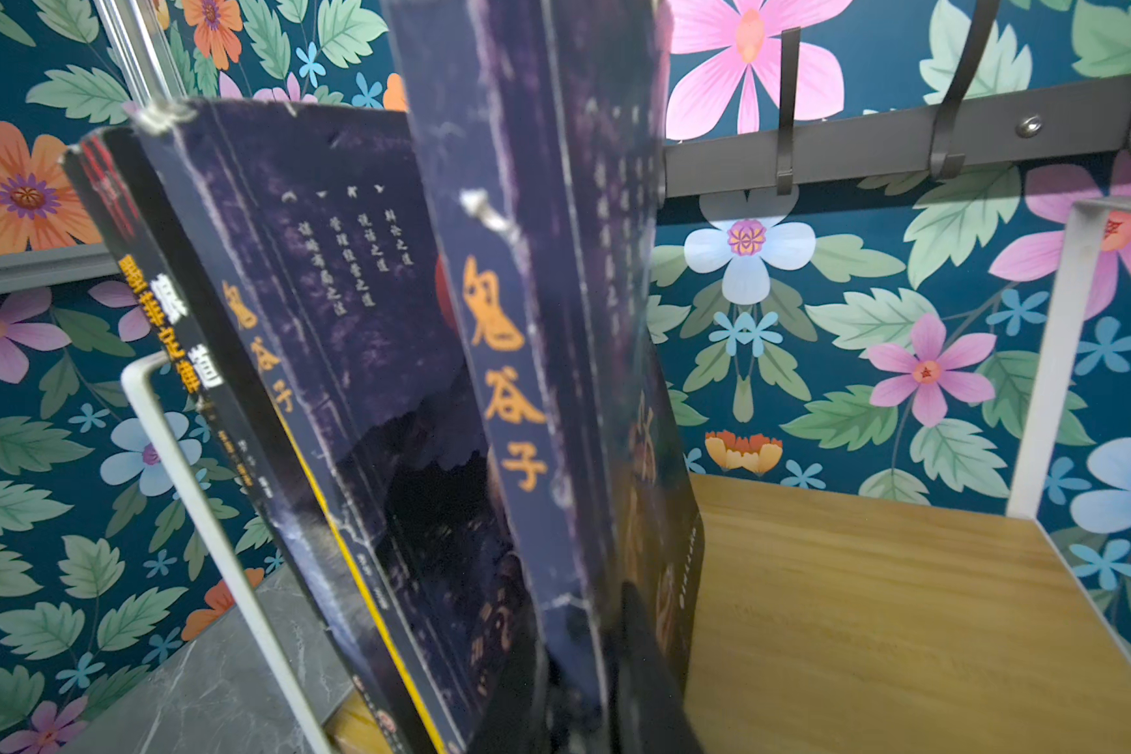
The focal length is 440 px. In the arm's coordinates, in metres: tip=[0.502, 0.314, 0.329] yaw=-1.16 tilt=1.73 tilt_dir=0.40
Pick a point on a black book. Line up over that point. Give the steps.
Black book: pixel (147, 302)
Going straight down, the gripper lands: below the image
Error right in the image ≈ -0.110 m
Error up in the image ≈ 0.045 m
Image right, in the arm's axes = (cos(yaw), sin(yaw)) = (cos(-1.16), sin(-1.16)) = (0.399, -0.917)
Image up, in the arm's axes = (-sin(yaw), cos(yaw)) = (0.917, 0.399)
Move = error right · image right + error up · image up = -0.110 · (0.399, -0.917) + 0.045 · (0.917, 0.399) = (-0.003, 0.119) m
Target = tip + move = (0.502, 0.314) + (-0.003, 0.119) = (0.499, 0.433) m
Distance to move = √((-0.003)² + 0.119²) = 0.119 m
Lined up before the move (within 0.02 m)? 0.119 ≥ 0.02, so no
